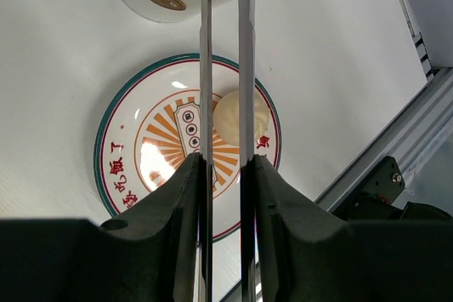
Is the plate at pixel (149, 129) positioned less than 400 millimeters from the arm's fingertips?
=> yep
